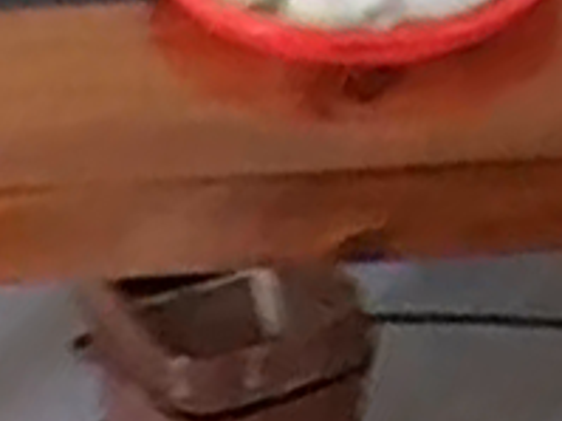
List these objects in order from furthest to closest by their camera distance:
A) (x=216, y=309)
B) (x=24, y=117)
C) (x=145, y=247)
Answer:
(x=216, y=309)
(x=24, y=117)
(x=145, y=247)

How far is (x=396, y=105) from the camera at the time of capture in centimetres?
110.0

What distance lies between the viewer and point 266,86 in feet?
3.58

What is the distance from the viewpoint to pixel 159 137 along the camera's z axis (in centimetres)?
114.4

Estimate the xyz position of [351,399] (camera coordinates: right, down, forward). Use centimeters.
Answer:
(5.7, 15.4, 152.0)

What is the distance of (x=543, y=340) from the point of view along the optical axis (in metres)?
1.91

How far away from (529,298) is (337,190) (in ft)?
3.11

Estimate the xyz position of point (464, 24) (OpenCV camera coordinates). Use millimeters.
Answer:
(103, -105, 1055)

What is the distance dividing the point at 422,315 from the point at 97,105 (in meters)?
0.83

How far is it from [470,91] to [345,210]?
0.17m

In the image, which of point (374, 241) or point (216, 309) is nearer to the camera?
point (374, 241)

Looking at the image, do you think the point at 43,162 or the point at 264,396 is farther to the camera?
the point at 264,396

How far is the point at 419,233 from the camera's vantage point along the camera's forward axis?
101.8cm

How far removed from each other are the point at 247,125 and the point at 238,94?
0.091 ft

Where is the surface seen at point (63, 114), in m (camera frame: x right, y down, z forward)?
(-0.134, -0.059, 1.148)

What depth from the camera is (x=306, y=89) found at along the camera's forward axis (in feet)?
3.54

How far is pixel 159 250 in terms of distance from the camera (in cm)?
99.6

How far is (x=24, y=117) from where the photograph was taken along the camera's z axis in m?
1.16

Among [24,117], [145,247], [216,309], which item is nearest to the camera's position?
[145,247]

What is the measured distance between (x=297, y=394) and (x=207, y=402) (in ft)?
0.24

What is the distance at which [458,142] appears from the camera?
114.4 centimetres

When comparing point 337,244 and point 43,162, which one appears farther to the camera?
point 43,162

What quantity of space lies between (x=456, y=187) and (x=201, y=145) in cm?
21.5
